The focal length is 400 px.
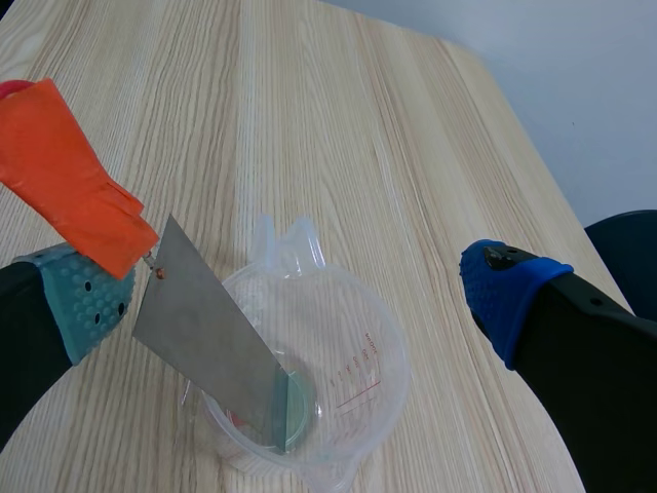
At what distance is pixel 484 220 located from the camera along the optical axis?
40.7cm

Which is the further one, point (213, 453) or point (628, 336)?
point (213, 453)

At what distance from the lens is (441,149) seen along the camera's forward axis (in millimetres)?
457

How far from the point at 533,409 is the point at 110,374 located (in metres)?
0.28

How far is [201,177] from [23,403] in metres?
0.26

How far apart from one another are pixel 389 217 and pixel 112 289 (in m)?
0.29

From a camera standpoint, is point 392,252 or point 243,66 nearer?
point 392,252

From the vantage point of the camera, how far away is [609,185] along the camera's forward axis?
0.68 metres

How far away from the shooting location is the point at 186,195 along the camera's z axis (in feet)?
1.00

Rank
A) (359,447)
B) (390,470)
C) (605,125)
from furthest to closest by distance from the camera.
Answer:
(605,125) → (390,470) → (359,447)

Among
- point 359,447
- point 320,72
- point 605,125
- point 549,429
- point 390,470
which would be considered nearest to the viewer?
point 359,447

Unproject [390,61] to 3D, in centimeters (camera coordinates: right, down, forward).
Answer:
(7.6, -24.8, 54.3)

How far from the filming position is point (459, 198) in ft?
1.36

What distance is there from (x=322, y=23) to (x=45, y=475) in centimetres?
55.7

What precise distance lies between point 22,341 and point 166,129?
29.7 cm

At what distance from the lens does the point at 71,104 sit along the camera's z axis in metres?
0.32

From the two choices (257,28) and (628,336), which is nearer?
(628,336)

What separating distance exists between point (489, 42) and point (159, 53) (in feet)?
1.65

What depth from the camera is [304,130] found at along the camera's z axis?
397 mm

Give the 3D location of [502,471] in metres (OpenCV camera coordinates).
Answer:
(0.109, 0.148, 0.258)

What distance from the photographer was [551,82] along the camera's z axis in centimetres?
62.8

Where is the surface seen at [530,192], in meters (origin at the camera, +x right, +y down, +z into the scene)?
(0.228, -0.060, 0.466)

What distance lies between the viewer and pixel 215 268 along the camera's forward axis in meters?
0.28
